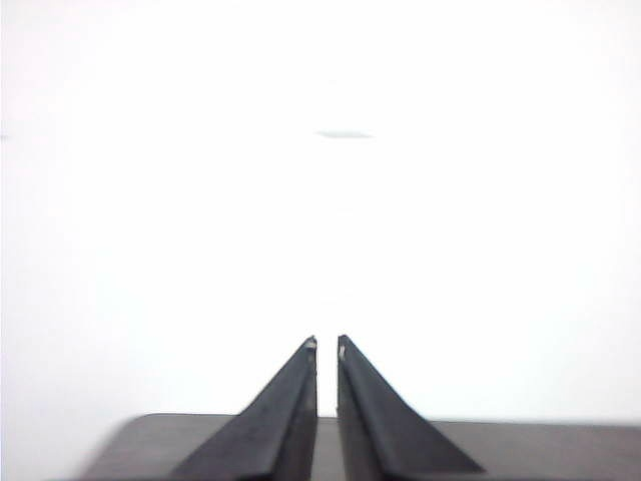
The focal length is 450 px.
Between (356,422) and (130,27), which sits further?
(130,27)

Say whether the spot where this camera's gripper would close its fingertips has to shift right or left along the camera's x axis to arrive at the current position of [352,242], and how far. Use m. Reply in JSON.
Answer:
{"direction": "right", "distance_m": 0.039}

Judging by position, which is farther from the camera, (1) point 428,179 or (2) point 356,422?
(1) point 428,179

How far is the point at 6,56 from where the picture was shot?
689 mm

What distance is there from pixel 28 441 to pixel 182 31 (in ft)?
2.43

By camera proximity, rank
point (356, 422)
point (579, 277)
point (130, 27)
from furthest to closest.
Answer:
point (579, 277) → point (130, 27) → point (356, 422)

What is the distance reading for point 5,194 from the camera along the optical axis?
72.2 centimetres

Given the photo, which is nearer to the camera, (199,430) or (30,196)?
(30,196)

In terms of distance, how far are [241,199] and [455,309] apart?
394 millimetres

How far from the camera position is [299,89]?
719 mm

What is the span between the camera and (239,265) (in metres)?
0.75

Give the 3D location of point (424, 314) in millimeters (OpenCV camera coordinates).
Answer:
(160, 122, 759)

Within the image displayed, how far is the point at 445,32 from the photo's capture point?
70.3cm

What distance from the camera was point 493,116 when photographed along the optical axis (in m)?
0.72

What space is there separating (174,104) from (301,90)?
198mm

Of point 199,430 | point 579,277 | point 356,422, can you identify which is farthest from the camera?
point 199,430

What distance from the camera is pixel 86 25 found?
2.243 ft

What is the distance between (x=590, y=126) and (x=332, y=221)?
0.43 m

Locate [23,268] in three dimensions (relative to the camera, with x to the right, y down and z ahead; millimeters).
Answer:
(-495, 44, 743)

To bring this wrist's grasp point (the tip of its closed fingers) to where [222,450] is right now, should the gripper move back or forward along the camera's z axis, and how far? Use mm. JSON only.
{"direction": "back", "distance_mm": 49}

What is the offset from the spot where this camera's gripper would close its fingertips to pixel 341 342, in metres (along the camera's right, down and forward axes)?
(0.003, -0.001, 0.007)

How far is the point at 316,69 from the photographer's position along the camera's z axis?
2.348 ft

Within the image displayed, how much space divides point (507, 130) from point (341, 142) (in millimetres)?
262

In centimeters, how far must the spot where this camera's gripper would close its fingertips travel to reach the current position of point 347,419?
2.2

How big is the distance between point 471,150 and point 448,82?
112 millimetres

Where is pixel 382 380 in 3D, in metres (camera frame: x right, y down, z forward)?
(0.011, 0.030, 0.097)

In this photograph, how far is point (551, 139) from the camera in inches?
28.30
